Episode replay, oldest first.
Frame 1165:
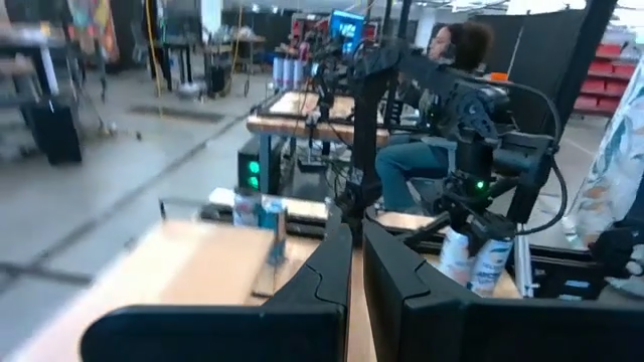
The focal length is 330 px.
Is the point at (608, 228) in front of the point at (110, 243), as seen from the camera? Yes.
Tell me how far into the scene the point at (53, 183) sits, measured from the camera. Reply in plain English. The point at (53, 183) sits about 262 centimeters away.
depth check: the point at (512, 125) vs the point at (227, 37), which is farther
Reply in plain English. The point at (227, 37) is further away.
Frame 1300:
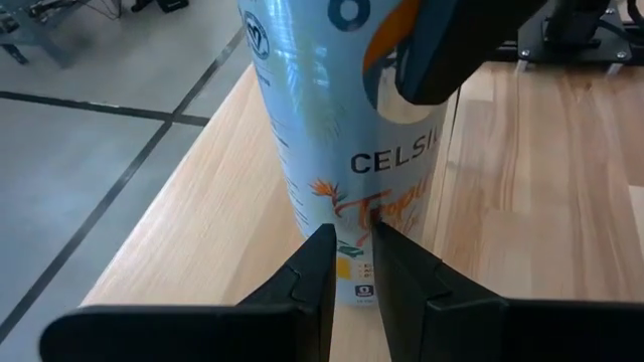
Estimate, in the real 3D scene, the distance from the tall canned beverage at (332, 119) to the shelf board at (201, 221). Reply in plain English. It comes to 16 centimeters.
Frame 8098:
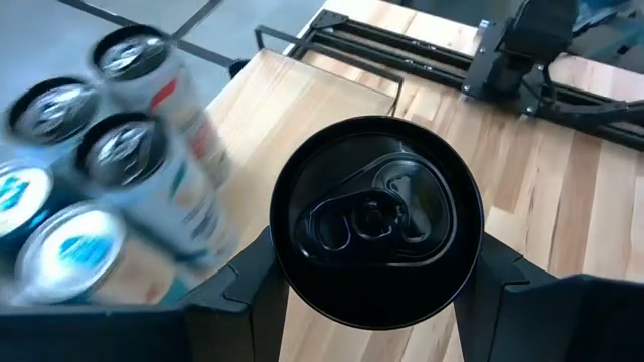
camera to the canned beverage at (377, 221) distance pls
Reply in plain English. Its depth is about 9 centimeters.
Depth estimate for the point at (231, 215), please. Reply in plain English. 33 centimeters from the camera.
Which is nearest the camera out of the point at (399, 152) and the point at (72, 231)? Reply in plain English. It looks like the point at (399, 152) is nearer.
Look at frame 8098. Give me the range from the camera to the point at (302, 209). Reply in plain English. It's about 9 centimeters away.
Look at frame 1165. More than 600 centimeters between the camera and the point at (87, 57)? No.
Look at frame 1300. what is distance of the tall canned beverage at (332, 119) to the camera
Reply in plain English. I'd say 8 centimeters.
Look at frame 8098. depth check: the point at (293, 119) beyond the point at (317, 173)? Yes.
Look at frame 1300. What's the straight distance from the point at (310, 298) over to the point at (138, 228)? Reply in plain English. About 21 centimeters apart.
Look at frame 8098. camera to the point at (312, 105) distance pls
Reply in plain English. Somewhere near 40 centimeters.
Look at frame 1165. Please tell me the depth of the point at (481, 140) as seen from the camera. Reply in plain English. It's about 49 centimeters away.
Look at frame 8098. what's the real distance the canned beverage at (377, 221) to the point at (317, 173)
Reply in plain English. That's roughly 2 centimeters.
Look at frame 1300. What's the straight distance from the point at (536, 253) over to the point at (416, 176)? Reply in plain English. It's about 28 centimeters.
